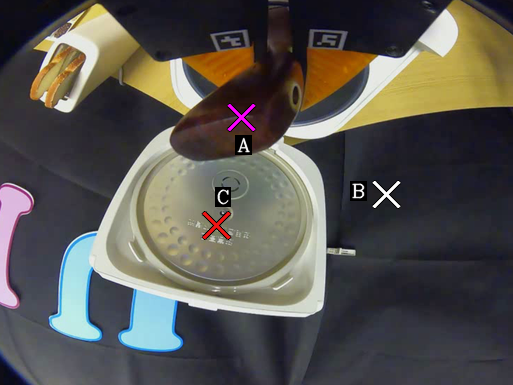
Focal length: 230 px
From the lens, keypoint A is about 0.064 meters away.
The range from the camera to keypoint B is 0.805 meters.
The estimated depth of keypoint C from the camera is 0.236 meters.
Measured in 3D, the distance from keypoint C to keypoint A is 0.188 meters.
